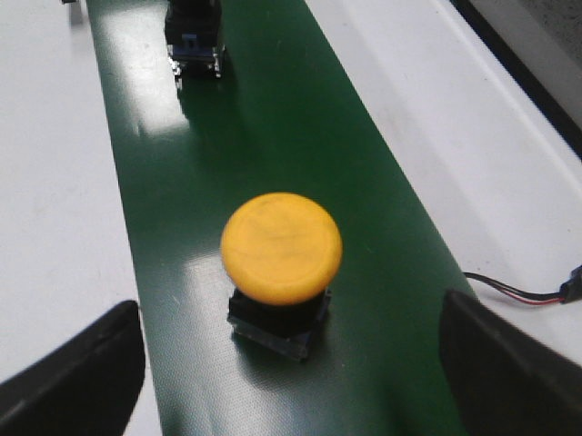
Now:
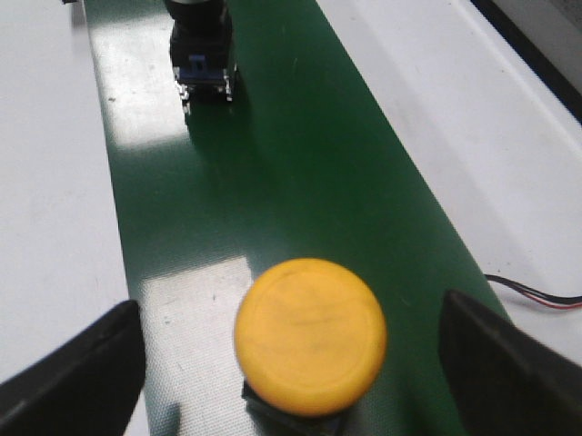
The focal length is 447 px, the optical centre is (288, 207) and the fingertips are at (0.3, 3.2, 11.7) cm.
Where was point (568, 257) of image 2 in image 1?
[543, 257]
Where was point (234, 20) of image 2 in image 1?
[223, 4]
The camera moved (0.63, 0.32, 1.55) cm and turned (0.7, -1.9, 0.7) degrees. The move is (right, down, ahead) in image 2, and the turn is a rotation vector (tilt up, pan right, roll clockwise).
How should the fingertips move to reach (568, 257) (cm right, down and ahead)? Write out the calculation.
Same point in image 1: (543, 257)
Lens distortion: small
Corrected for the turn = (543, 257) rotated by (-0.7, 1.9, -0.7) degrees = (564, 260)
Parallax in x = 564 - 568 = -4 px, too small to triangulate
Estimated depth ≈ 27.9 cm
Right of the camera ≈ 17.3 cm
Down from the camera ≈ 3.1 cm
Offset = (right, down, depth) - fingertips = (17.3, 3.1, 27.9) - (0.3, 3.2, 11.7) = (17.0, -0.1, 16.2) cm
Between the fingers? no
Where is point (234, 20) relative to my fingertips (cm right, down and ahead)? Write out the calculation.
Same point in image 1: (223, 4)
Lens distortion: small
Corrected for the turn = (223, 4) rotated by (-0.7, 1.9, -0.7) degrees = (236, 12)
Parallax in y = 12 - 20 = -8 px, too small to triangulate
Estimated depth ≈ 28.5 cm
Right of the camera = (x - centre x) · depth / focal length = (234 - 288) · 28.5 / 447 = -3.4 cm
Down from the camera = (y - centre y) · depth / focal length = (20 - 207) · 28.5 / 447 = -11.9 cm
Offset = (right, down, depth) - fingertips = (-3.4, -11.9, 28.5) - (0.3, 3.2, 11.7) = (-3.7, -15.1, 16.8) cm
Between the fingers? no
